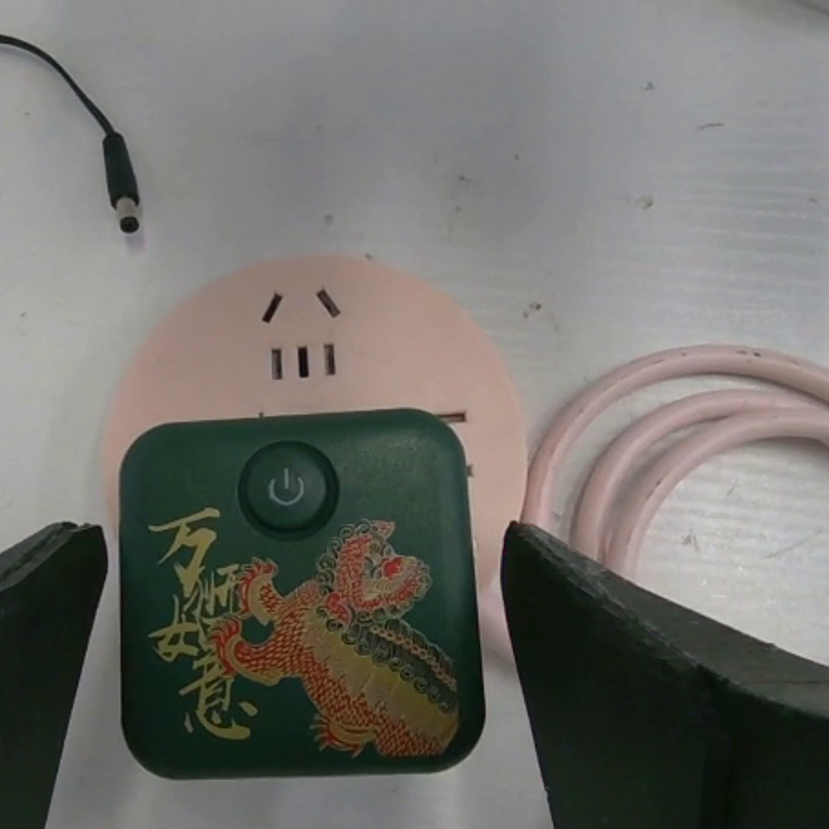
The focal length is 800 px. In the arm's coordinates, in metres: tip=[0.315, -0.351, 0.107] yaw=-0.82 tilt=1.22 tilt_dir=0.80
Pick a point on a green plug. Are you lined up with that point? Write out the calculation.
Green plug: at (296, 585)
Going straight down, the gripper lands at: (297, 542)
Offset right in the image ≈ 0.003 m
Offset up in the image ≈ -0.013 m
Image right, in the arm's axes = (cos(yaw), sin(yaw)) = (cos(-0.82), sin(-0.82)) = (0.682, -0.731)
Image up, in the arm's axes = (-sin(yaw), cos(yaw)) = (0.731, 0.682)
Move = offset right × image right + offset up × image up = 0.003 × (0.682, -0.731) + (-0.013) × (0.731, 0.682) = (-0.007, -0.011) m
Goal = tip + move = (0.315, -0.351) + (-0.007, -0.011) = (0.308, -0.362) m
Length of the move = √((-0.007)² + (-0.011)²) = 0.013 m
Lined up (within 0.02 m)? 0.013 < 0.02, so yes
